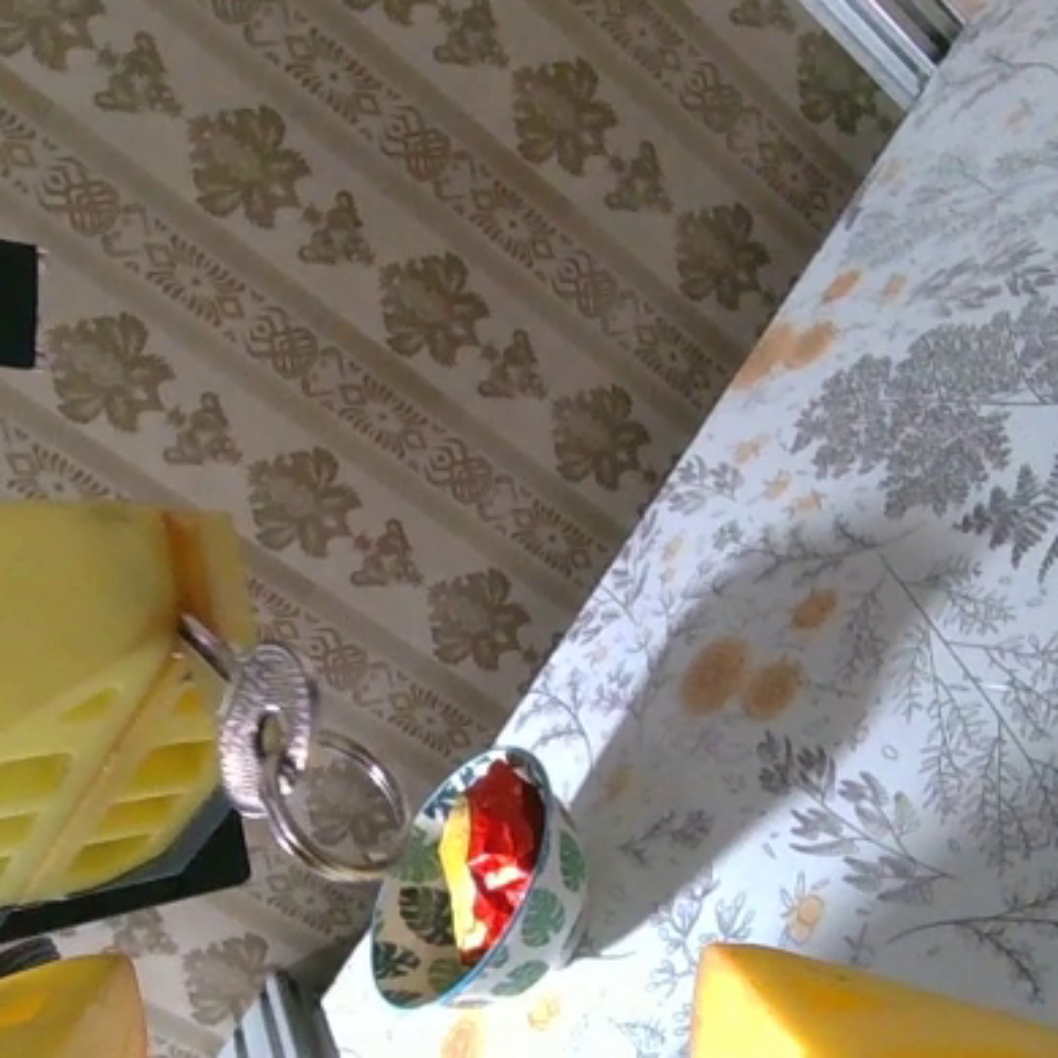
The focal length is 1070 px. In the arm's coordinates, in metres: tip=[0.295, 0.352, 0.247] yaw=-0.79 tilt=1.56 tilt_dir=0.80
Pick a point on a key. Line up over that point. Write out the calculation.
Key: at (254, 719)
Going straight down, the gripper lands: right of the image
Offset right in the image ≈ 0.007 m (measured in the arm's xy plane; from this camera angle, the point appears left of the landing spot)
Offset up in the image ≈ 0.014 m
Image right, in the arm's axes = (cos(yaw), sin(yaw)) = (cos(-0.79), sin(-0.79)) = (0.704, -0.710)
Image up, in the arm's axes = (-sin(yaw), cos(yaw)) = (0.710, 0.704)
Move = offset right × image right + offset up × image up = 0.007 × (0.704, -0.710) + 0.014 × (0.710, 0.704) = (0.015, 0.005) m
New position = tip + move = (0.295, 0.352) + (0.015, 0.005) = (0.310, 0.357) m
Distance to move = √(0.015² + 0.005²) = 0.016 m
Lined up already (within 0.02 m)? 0.016 < 0.02, so yes
